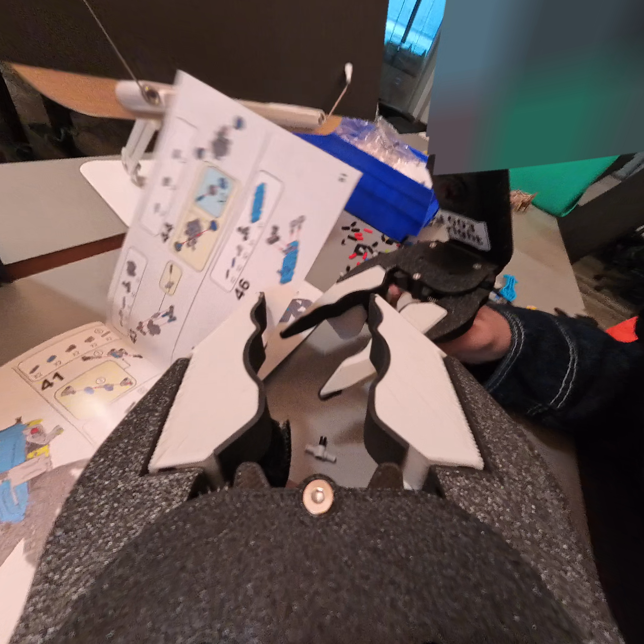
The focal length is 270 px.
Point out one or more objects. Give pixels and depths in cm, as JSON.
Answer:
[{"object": "blue bin", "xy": [383, 188], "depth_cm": 43.7}, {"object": "instruction booklet", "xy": [69, 379], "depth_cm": 17.2}]

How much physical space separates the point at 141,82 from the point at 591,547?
508 millimetres

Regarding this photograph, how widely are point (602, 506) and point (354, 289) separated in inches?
11.55

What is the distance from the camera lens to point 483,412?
0.240 feet

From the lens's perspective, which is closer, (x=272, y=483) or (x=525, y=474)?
(x=525, y=474)

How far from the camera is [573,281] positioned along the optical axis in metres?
0.658

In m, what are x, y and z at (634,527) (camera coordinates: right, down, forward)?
(0.262, 0.172, 0.227)

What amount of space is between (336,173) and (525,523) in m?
0.136

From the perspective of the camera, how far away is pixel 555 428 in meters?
0.286

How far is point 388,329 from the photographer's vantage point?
105 mm

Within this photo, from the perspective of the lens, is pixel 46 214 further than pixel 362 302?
Yes

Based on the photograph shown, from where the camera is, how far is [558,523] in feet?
0.169

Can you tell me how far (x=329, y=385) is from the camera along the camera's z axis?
0.173 m

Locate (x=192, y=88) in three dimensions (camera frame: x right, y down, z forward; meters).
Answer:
(-0.070, -0.127, 0.147)

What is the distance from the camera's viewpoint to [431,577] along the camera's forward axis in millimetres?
42

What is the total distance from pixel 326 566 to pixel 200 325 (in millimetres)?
157

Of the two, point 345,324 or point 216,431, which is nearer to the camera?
point 216,431

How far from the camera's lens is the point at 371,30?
34.6 cm
